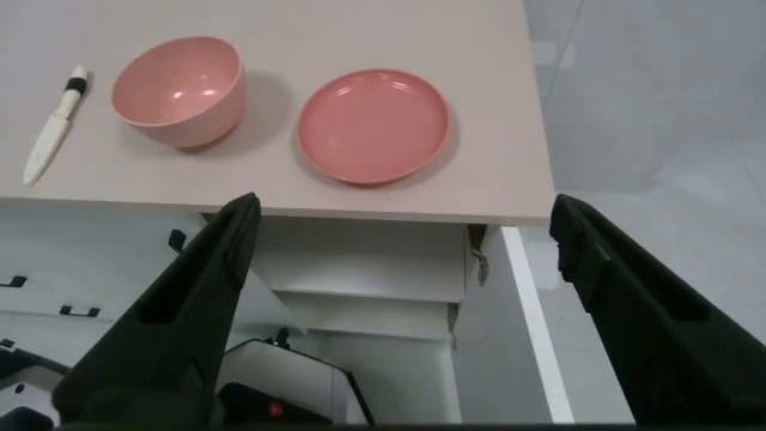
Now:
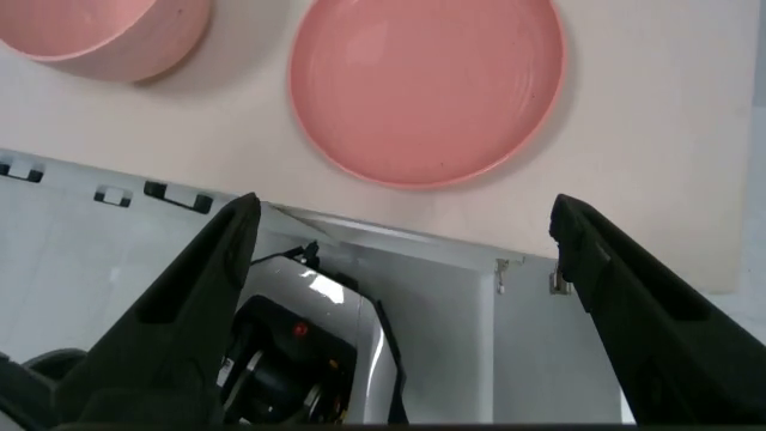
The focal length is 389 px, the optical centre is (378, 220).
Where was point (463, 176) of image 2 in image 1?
[402, 175]
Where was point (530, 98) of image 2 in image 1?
[432, 135]
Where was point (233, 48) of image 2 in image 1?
[255, 129]
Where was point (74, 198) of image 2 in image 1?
[28, 323]
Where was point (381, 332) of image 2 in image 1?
[355, 401]
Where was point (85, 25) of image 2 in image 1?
[157, 121]
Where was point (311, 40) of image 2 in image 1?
[306, 119]
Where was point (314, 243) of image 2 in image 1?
[284, 329]
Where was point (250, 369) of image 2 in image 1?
out of view
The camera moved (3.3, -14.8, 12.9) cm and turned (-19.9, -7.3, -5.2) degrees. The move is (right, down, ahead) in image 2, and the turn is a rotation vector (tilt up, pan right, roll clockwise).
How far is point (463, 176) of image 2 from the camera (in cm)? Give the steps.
Match in image 1: (402, 175)
Lens distortion: small
Corrected for the turn = (402, 175) rotated by (19.9, 7.3, 5.2) degrees = (470, 29)
Disparity in y = 29 − 176 = -147 px
Pixels from centre = 29 − 220 = -191 px
Depth = (focal length × move down − pixels from centre × move ahead) ÷ disparity = (389 × (-14.8) − (-191) × 12.9) ÷ (-147) = (-5757.2 − (-2463.9)) ÷ (-147) = -3293.3 ÷ (-147) = 22.4 cm
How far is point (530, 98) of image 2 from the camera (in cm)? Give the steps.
Match in image 1: (432, 135)
Lens distortion: small
Corrected for the turn = (432, 135) rotated by (19.9, 7.3, 5.2) degrees = (513, -21)
Disparity in y = -21 − 98 = -119 px
Pixels from centre = -21 − 220 = -241 px
Depth = (focal length × move down − pixels from centre × move ahead) ÷ disparity = (389 × (-14.8) − (-241) × 12.9) ÷ (-119) = (-5757.2 − (-3108.9)) ÷ (-119) = -2648.3 ÷ (-119) = 22.3 cm
